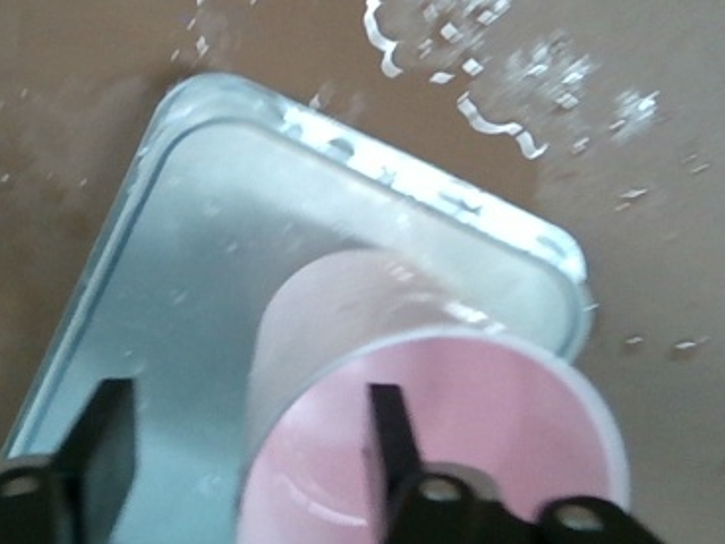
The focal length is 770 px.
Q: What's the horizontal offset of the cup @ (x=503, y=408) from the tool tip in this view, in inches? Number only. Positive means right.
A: 2.4
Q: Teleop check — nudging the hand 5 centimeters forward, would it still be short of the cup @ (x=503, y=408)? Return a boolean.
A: False
